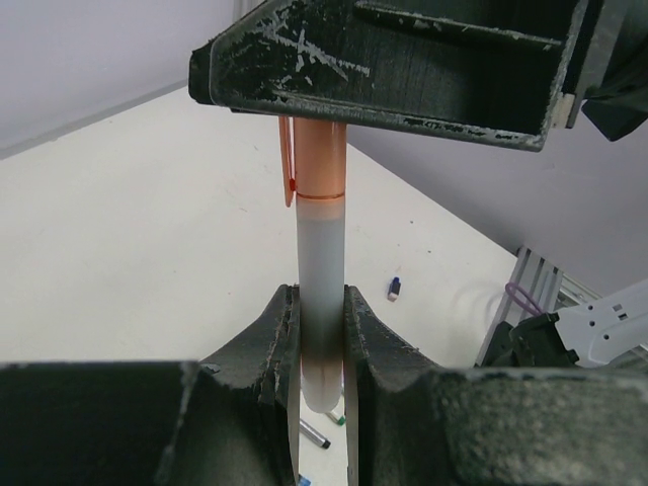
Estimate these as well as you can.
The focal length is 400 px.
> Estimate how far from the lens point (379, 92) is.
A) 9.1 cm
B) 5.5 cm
A
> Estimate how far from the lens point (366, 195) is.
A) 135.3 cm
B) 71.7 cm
B
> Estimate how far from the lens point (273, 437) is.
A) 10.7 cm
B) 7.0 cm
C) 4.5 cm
B
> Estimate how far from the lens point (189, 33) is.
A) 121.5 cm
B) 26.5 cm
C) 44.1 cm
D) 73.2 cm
D
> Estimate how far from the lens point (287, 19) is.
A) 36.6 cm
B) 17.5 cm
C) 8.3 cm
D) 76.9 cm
C
